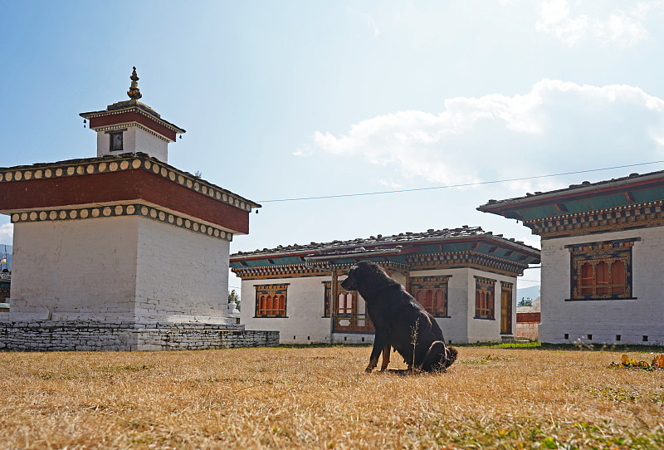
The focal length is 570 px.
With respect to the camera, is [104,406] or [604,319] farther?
[604,319]

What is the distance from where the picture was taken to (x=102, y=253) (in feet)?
52.3

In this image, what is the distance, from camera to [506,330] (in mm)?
26375

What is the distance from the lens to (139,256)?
1572 cm

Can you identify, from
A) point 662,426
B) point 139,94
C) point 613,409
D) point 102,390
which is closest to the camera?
point 662,426

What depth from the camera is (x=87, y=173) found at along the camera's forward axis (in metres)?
16.0

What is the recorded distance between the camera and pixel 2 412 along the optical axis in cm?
421

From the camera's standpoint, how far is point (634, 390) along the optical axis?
5.57 metres

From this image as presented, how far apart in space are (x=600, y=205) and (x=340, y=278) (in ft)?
41.3

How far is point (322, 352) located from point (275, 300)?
16.0 m

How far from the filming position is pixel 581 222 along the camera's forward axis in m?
18.2

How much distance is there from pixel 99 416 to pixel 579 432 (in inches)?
127

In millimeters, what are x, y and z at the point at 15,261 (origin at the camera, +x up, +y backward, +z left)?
(-1086, -16891, 9308)

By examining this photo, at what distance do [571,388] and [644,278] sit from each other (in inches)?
510

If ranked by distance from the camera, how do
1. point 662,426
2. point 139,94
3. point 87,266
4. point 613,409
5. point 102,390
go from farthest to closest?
point 139,94
point 87,266
point 102,390
point 613,409
point 662,426

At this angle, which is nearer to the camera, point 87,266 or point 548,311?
point 87,266

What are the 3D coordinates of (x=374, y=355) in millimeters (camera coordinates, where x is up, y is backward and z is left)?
(-1802, -7922, -589)

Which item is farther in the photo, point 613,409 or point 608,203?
point 608,203

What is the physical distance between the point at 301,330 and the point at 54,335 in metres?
15.2

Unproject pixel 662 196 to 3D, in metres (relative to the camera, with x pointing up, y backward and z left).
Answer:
(0.81, -16.27, -9.36)

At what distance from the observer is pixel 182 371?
8023 mm

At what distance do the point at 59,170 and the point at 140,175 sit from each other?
2.75 meters

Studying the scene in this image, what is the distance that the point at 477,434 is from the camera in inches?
140
